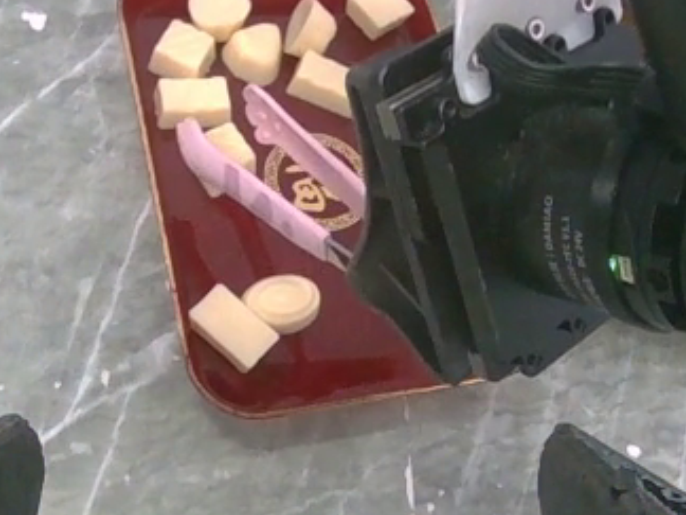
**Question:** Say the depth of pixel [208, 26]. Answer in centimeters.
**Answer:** 46.5

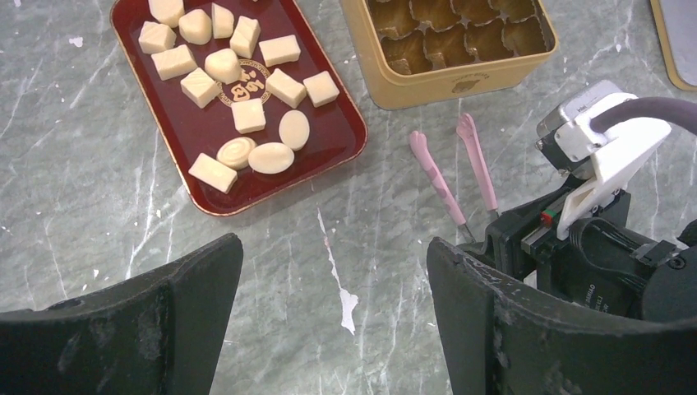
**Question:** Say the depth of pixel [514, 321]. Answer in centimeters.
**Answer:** 7.3

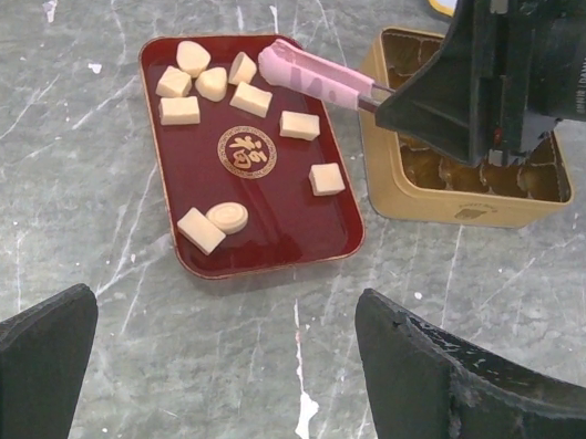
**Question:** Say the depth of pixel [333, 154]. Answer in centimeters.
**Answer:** 45.7

